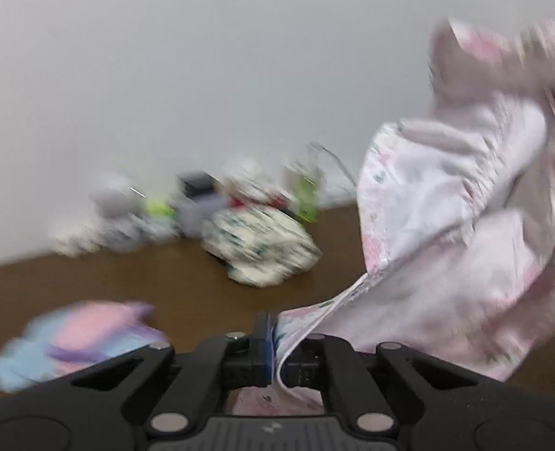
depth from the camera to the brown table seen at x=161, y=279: 19.9 in
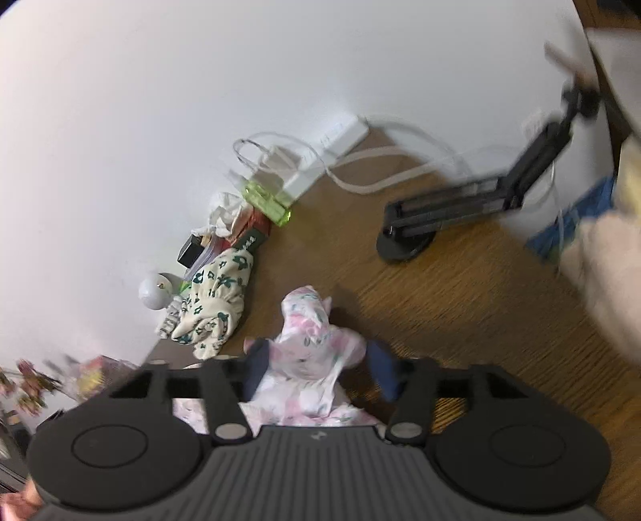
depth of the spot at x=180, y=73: 15.3 in
